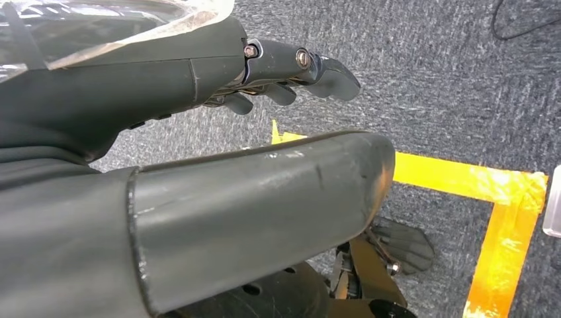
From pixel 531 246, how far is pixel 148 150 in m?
1.110

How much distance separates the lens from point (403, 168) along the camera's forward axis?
609 mm

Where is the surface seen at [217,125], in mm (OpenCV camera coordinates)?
(-200, -113, 892)

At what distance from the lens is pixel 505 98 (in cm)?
52.3

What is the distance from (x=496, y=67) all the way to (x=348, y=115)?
29.5cm

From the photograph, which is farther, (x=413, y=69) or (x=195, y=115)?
(x=195, y=115)

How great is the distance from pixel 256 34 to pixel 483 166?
0.659 meters

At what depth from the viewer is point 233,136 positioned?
0.861m

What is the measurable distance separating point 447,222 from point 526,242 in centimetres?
12.5

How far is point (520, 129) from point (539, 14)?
8.00 inches

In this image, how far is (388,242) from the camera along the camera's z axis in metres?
0.603

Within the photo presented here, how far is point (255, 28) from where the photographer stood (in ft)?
2.706

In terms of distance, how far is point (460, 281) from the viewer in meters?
0.553

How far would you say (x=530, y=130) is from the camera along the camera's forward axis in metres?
0.504

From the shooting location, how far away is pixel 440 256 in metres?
0.570

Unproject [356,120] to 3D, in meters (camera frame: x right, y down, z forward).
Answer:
(0.175, -0.096, 0.669)

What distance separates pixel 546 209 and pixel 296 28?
26.02 inches

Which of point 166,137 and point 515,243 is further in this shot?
point 166,137

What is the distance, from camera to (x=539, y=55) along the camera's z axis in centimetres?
50.0

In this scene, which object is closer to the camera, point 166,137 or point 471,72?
point 471,72

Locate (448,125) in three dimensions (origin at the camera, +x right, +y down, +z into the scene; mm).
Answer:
(335, -73, 569)
